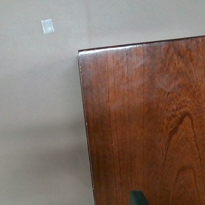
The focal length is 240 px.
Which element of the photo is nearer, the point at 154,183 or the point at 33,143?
the point at 154,183

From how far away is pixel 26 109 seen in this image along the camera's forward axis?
21.97 inches

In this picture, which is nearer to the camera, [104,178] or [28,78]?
[104,178]

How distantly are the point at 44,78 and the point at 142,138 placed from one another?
0.286m

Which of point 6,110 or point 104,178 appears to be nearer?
point 104,178

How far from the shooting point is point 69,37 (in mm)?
547

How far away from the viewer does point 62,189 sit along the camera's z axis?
598 millimetres

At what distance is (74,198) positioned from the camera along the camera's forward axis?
1.985 feet

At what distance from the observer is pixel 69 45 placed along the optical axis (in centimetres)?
55.0

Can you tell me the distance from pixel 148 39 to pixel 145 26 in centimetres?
2.9

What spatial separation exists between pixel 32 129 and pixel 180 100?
1.151 feet

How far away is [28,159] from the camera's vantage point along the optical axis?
1.888 ft

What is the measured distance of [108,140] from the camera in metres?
0.377

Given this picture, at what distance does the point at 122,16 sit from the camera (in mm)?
556

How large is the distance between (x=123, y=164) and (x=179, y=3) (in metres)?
0.399

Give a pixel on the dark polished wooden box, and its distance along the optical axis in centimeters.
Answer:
(172, 135), 39.0 centimeters

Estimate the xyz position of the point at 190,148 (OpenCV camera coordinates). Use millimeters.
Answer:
(140, 75, 398)

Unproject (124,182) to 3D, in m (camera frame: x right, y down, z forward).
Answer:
(0.036, 0.129, 0.391)
